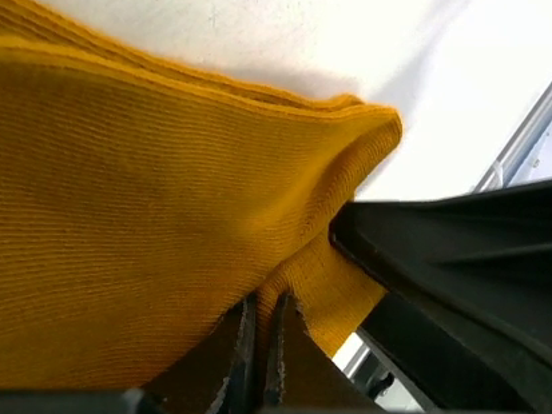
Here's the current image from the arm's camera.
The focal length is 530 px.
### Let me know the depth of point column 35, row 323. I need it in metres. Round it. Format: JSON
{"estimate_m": 0.09}

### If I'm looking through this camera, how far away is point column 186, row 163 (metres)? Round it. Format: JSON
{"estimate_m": 0.10}

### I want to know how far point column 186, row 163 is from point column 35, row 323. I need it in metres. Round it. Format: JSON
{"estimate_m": 0.04}

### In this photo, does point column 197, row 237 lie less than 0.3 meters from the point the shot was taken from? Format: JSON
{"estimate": true}

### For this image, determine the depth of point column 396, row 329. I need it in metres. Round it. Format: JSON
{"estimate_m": 0.16}

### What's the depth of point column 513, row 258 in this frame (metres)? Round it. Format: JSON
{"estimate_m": 0.13}

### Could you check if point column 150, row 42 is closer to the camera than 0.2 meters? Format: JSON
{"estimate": true}

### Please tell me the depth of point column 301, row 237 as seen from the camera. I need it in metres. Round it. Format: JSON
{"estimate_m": 0.15}

